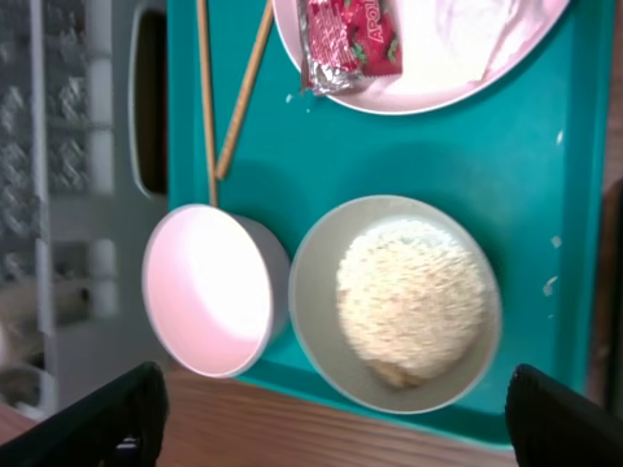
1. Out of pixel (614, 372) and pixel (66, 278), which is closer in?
Pixel (614, 372).
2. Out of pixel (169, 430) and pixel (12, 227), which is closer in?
Pixel (169, 430).
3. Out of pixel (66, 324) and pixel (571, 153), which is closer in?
Pixel (571, 153).
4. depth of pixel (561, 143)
22 centimetres.
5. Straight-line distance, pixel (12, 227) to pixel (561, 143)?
53 centimetres.
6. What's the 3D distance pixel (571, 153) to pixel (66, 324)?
35 centimetres.
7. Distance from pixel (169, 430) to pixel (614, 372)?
37 centimetres.
